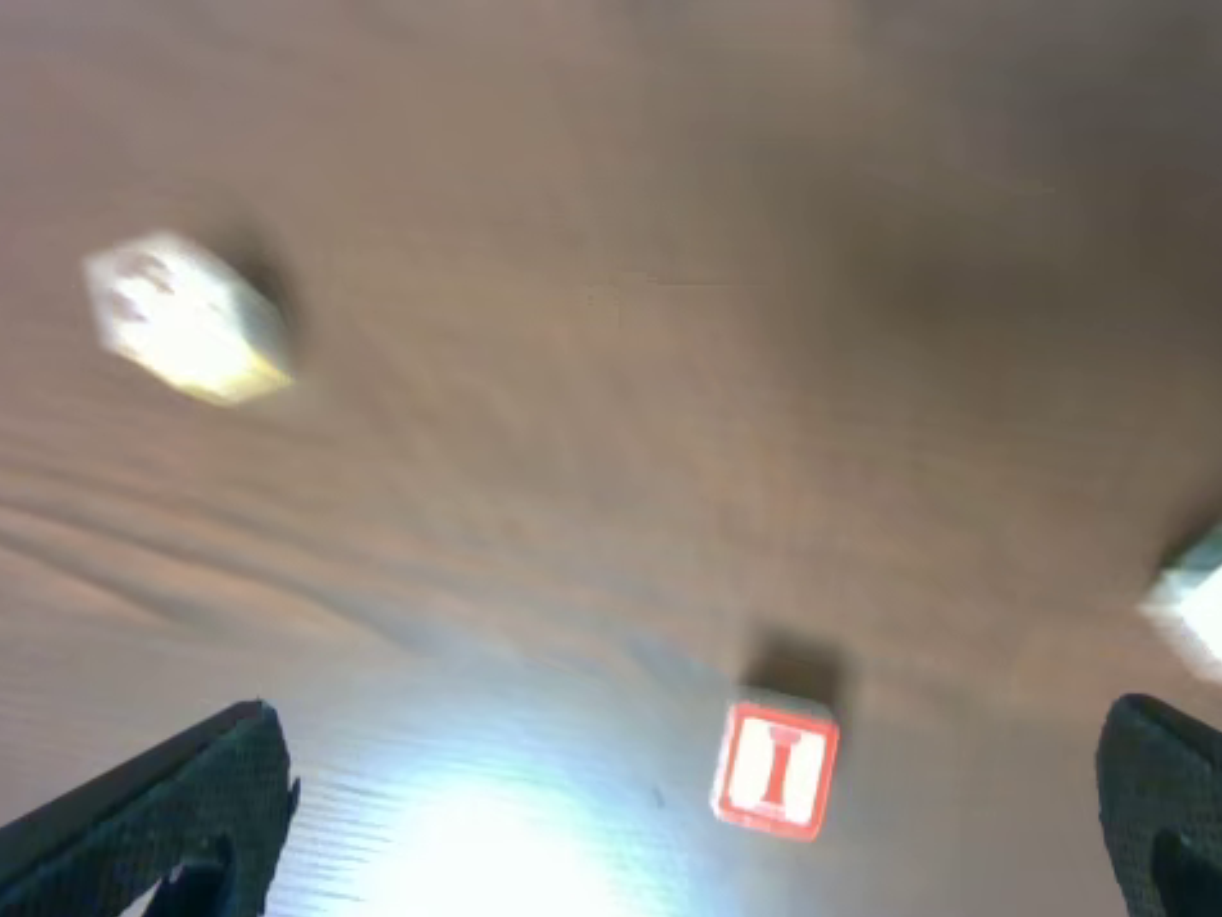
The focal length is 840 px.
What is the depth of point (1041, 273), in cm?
28.9
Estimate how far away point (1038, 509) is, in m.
0.277
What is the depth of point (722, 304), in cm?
29.5
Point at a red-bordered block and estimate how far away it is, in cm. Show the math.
Position in the image: (771, 794)
Opposite edges: (763, 830), (787, 709)
Size in pixels = sqrt((787 - 763)**2 + (830 - 709)**2) = 123 px
True size ~ 3.5 cm
Depth = focal length * true size / size in pixels = 840 * 3.5 / 123 = 23.9 cm
